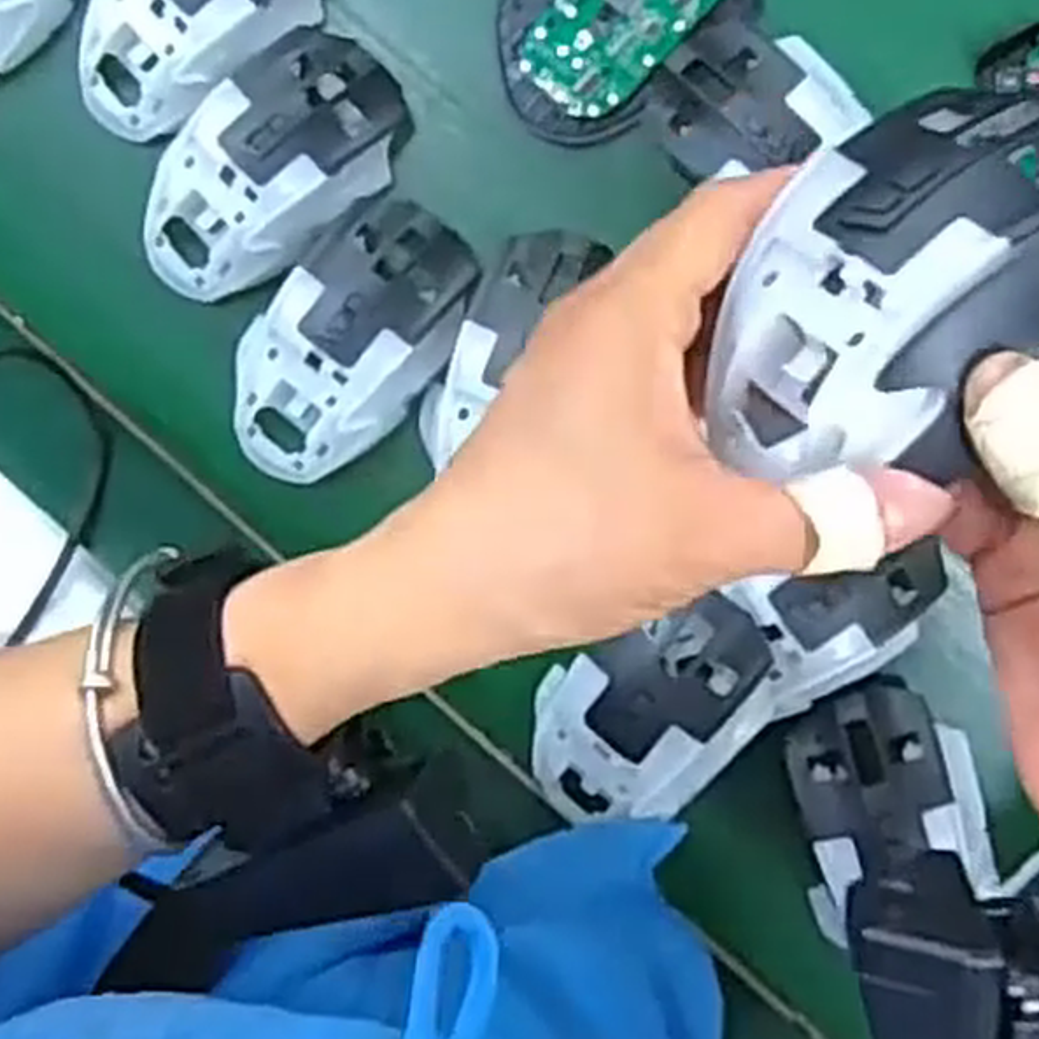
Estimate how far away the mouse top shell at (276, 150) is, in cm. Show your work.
Edges: (149, 264), (384, 67)
Real span ≈ 11.7 cm
Span in the image = √((384 − 149)² + (264 − 67)²) = 307 px
Focal length ≈ 1350 px
Depth = focal length × real span ÷ span in the image = 1350 × 11.7 ÷ 307 = 51.4 cm
